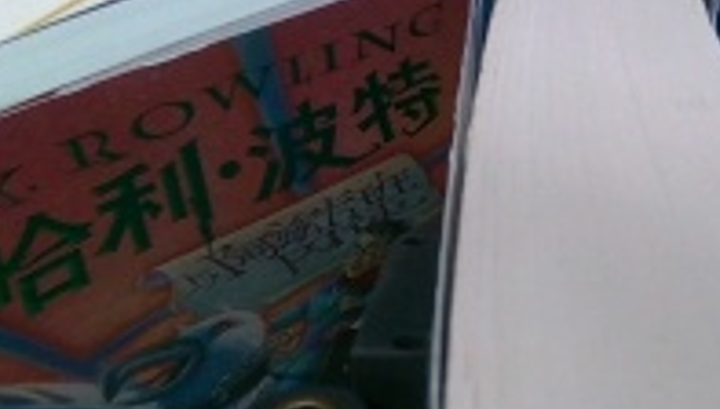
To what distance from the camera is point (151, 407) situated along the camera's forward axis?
21.9 cm

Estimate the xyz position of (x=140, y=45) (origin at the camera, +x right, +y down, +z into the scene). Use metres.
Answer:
(-0.040, -0.030, 0.162)

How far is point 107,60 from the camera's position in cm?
15.9

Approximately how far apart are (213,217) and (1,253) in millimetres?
43

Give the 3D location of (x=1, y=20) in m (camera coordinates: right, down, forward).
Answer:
(-0.089, -0.047, 0.224)

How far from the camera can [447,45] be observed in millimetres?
190

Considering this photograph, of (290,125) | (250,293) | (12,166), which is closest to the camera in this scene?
(12,166)

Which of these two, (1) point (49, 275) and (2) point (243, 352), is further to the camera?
(2) point (243, 352)

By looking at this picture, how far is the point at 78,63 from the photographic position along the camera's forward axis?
0.159 m

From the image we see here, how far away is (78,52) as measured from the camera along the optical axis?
0.529ft

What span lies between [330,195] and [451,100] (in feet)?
0.128

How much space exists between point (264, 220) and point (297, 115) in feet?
0.101

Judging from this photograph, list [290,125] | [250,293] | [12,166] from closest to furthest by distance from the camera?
[12,166] → [290,125] → [250,293]

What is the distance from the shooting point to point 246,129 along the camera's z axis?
18.0 cm

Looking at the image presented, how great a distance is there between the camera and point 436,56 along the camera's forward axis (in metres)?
0.191

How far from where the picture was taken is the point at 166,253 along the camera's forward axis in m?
0.192

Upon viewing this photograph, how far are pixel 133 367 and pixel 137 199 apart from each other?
5.2 cm

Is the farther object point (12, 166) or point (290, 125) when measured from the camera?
point (290, 125)

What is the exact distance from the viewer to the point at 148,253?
18.8cm

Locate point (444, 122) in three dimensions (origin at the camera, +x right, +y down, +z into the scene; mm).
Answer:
(22, -21, 208)

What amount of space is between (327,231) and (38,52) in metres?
0.081

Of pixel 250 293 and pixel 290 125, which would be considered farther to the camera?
pixel 250 293

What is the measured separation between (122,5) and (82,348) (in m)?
0.078
